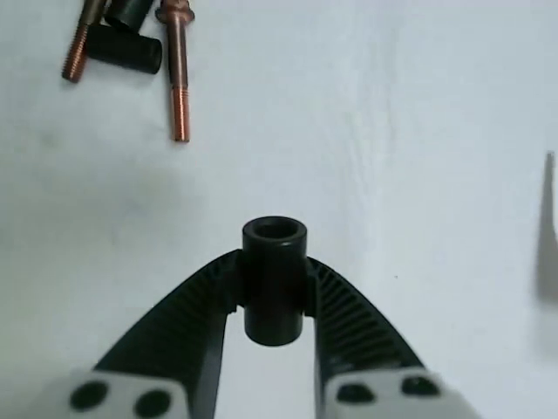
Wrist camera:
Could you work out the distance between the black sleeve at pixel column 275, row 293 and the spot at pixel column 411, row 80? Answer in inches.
6.6 inches.
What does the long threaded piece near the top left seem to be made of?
It seems to be made of copper-coloured metal.
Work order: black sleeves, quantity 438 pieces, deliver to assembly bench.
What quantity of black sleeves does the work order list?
438 pieces
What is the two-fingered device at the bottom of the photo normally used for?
Gripping and picking up objects
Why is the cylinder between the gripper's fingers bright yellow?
It isn't yellow; it's black.
